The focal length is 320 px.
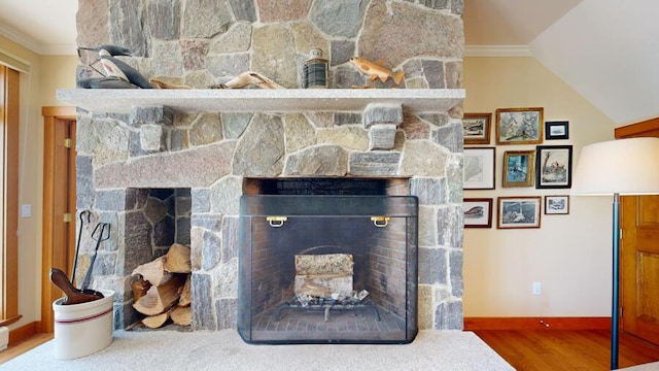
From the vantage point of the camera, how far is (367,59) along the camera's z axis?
5.67 ft

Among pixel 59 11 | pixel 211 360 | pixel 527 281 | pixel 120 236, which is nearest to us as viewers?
pixel 211 360

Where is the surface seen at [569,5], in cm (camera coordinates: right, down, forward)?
(166, -124, 219)

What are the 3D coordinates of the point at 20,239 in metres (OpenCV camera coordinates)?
(-2.66, 0.46, 2.71)

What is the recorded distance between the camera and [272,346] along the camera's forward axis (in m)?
1.60

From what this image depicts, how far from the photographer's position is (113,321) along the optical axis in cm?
171

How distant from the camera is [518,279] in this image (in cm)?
280

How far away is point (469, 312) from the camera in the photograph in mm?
2795

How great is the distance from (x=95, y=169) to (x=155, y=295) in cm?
77

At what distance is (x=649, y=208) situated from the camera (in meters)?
2.63

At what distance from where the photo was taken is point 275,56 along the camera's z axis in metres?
1.74

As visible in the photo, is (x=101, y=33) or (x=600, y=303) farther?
(x=600, y=303)

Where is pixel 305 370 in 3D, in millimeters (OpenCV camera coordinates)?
(-108, 823, 1406)

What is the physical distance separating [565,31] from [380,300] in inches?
96.4

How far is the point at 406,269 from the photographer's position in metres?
1.68

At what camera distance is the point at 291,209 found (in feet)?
5.47

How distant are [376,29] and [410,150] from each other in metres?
0.69

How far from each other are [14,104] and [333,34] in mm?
2806

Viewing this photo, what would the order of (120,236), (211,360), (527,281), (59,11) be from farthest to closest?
(527,281), (59,11), (120,236), (211,360)

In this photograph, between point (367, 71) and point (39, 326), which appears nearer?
point (367, 71)

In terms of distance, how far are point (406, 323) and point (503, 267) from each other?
162 cm

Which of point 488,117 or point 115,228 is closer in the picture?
point 115,228

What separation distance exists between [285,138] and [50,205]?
8.54 feet
